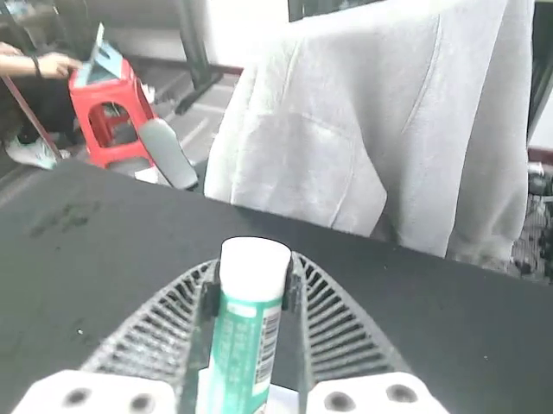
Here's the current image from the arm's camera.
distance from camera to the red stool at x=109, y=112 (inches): 82.8
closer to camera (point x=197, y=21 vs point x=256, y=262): point x=256, y=262
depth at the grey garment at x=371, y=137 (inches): 22.6
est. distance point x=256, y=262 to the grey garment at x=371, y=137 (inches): 19.2
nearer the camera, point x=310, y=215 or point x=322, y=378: point x=322, y=378
